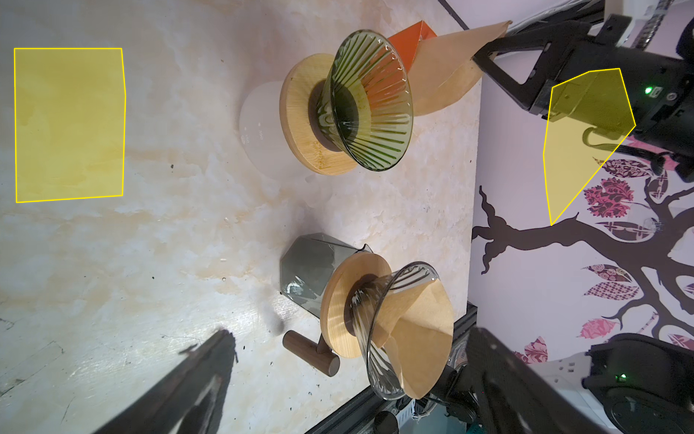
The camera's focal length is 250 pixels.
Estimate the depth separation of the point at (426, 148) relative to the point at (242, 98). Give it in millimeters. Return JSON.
{"value_mm": 255}
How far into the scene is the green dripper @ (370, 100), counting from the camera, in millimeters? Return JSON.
{"value_mm": 229}
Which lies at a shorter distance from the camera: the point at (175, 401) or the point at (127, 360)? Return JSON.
{"value": "point at (175, 401)"}
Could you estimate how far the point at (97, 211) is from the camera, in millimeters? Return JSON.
{"value_mm": 198}
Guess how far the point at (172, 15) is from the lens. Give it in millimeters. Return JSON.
{"value_mm": 213}
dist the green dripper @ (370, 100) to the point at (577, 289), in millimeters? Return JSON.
{"value_mm": 718}
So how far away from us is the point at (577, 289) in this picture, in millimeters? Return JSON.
{"value_mm": 613}
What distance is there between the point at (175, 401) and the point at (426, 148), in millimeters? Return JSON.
{"value_mm": 527}
